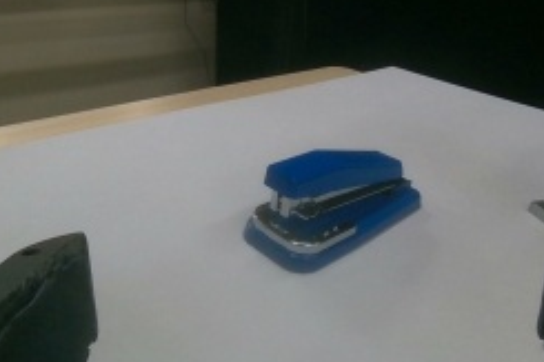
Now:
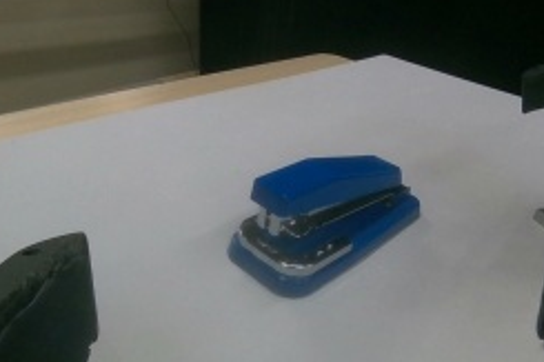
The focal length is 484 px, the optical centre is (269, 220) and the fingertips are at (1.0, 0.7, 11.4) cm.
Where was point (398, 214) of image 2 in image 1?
[400, 203]
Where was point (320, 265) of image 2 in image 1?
[328, 243]
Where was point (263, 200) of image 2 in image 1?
[275, 184]
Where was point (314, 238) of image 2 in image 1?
[321, 221]
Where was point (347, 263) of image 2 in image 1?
[352, 244]
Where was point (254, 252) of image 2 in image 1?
[267, 233]
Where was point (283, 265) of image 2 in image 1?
[293, 243]
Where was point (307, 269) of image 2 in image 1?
[315, 247]
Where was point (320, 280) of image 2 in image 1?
[328, 259]
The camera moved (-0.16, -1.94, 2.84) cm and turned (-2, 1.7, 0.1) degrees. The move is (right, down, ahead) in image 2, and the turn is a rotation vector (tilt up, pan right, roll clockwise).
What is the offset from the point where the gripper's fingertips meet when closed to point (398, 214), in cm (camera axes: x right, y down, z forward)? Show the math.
Match in image 1: (400, 203)
Lens distortion: small
With the camera's turn undone = (400, 203) rotated by (2, -1.7, -0.1) degrees = (385, 186)
Shift in y = 186 - 214 = -28 px
Pixels from centre = 186 - 220 = -34 px
Depth = (focal length × move down - pixels from centre × move ahead) / shift = (484 × (-1.94) - (-34) × 2.84) / (-28) = (-938.96 - (-96.56)) / (-28) = -842.4 / (-28) = 30.1 cm
Right of the camera = (x - centre x) × depth / focal length = (398 - 269) × 30.1 / 484 = 8.0 cm
Down from the camera = (y - centre y) × depth / focal length = (214 - 220) × 30.1 / 484 = -0.4 cm
From the fingertips = (right, down, depth) - fingertips = (8.0, -0.4, 30.1) - (1.0, 0.7, 11.4) = (7.0, -1.1, 18.7) cm
Would closing now pinch that exact spot? no
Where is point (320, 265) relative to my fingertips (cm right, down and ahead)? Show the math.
Match in image 1: (328, 243)
Lens distortion: small
With the camera's turn undone = (328, 243) rotated by (2, -1.7, -0.1) degrees = (313, 226)
Shift in y = 226 - 265 = -39 px
Pixels from centre = 226 - 220 = 6 px
Depth = (focal length × move down - pixels from centre × move ahead) / shift = (484 × (-1.94) - 6 × 2.84) / (-39) = (-938.96 - 17.04) / (-39) = -956 / (-39) = 24.5 cm
Right of the camera = (x - centre x) × depth / focal length = (320 - 269) × 24.5 / 484 = 2.6 cm
Down from the camera = (y - centre y) × depth / focal length = (265 - 220) × 24.5 / 484 = 2.3 cm
From the fingertips = (right, down, depth) - fingertips = (2.6, 2.3, 24.5) - (1.0, 0.7, 11.4) = (1.6, 1.6, 13.1) cm
Would closing now pinch that exact spot? no
